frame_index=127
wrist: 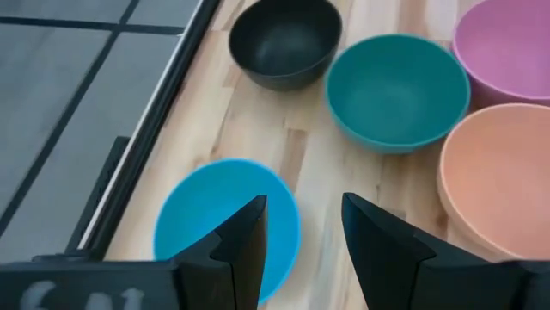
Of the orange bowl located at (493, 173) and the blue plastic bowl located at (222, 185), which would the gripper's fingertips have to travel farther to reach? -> orange bowl
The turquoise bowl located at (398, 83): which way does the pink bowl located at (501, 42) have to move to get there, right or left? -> left
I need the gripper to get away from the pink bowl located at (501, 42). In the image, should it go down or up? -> down
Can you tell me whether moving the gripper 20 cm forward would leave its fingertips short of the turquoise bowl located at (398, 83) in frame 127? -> Yes
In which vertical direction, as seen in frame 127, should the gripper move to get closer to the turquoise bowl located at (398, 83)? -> up
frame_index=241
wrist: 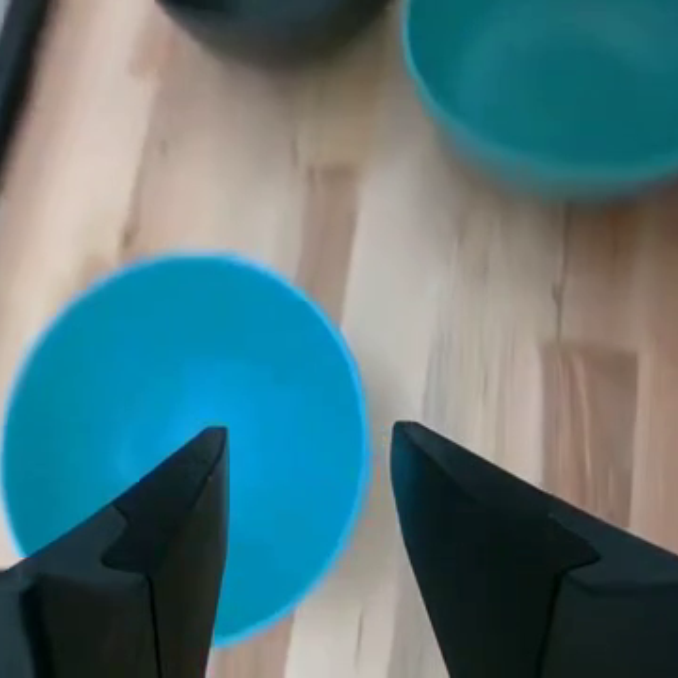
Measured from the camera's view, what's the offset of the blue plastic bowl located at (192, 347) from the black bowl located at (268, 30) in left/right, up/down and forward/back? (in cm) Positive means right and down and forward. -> (-3.5, 14.3, 1.5)
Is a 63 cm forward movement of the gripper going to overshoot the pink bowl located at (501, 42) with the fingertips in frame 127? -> Yes
